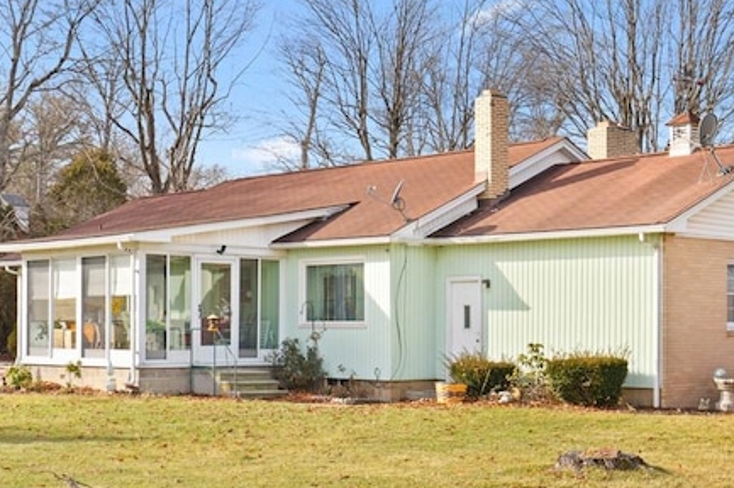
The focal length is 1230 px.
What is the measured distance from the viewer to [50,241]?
82.8 ft

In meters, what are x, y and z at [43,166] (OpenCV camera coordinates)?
(-12.34, -2.94, 47.22)

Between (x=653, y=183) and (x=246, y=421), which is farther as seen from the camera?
(x=653, y=183)

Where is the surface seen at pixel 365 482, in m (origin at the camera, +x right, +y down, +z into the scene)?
(-0.02, 2.44, 12.61)

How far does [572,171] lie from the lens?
25545 millimetres

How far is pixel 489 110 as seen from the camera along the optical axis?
24480mm

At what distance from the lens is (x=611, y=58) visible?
4302 cm

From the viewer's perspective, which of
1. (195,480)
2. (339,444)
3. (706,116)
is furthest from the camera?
(706,116)

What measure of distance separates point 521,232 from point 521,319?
1.62 meters

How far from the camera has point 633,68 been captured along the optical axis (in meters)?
42.4

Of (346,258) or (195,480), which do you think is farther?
(346,258)

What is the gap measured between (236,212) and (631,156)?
875 cm

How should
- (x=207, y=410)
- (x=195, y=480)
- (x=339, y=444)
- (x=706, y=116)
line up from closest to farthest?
(x=195, y=480), (x=339, y=444), (x=207, y=410), (x=706, y=116)

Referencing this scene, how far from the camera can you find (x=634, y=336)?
20.8 meters

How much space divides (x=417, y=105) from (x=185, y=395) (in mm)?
25754

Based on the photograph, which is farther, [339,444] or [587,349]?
[587,349]

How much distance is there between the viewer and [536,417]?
1826cm

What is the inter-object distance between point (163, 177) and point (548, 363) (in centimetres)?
3105

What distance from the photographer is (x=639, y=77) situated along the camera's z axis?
42.4m

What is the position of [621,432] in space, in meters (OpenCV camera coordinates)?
(3.44, 2.55, 16.55)

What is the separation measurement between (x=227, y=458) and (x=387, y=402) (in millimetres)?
8530

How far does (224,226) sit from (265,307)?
6.58 ft

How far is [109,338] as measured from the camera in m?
23.9
